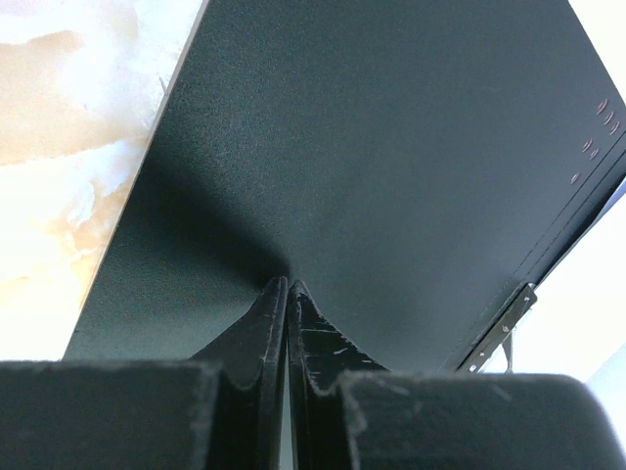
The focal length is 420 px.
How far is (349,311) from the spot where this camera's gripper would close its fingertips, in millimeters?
46

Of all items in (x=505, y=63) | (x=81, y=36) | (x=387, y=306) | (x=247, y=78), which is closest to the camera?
(x=81, y=36)

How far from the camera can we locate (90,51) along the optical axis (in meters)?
0.082

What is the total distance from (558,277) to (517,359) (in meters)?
0.086

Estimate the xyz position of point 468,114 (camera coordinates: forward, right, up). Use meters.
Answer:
(0.157, 0.056, 0.044)

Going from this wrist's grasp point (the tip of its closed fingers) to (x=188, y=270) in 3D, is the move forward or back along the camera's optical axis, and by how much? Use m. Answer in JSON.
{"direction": "back", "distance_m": 0.024}

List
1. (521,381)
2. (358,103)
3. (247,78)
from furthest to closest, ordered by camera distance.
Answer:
1. (358,103)
2. (247,78)
3. (521,381)

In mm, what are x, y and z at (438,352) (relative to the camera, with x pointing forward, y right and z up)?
(258, 75, -70)

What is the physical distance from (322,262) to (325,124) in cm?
5.4

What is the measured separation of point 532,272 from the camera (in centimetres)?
27.2

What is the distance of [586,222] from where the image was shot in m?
0.275

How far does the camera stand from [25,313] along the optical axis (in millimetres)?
105

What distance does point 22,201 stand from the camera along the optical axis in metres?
0.090

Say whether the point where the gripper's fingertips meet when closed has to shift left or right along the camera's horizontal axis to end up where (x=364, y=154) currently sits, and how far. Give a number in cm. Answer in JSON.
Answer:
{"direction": "right", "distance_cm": 2.7}

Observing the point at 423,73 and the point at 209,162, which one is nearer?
the point at 209,162

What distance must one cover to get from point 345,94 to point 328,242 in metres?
0.052

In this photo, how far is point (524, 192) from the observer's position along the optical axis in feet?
0.692

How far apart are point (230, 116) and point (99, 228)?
44mm

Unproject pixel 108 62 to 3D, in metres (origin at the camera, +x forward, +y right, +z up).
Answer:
(0.085, -0.043, 0.036)

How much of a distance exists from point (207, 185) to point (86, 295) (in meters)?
0.045

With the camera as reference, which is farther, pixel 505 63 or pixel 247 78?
pixel 505 63

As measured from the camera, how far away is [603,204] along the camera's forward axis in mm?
274

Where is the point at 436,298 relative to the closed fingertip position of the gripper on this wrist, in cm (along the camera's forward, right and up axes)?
(7.1, 7.3, -1.3)

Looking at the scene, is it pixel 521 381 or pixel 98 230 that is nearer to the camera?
pixel 521 381

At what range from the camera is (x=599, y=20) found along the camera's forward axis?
0.170 m

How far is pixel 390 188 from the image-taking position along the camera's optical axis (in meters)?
0.155

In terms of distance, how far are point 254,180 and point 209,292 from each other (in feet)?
0.132
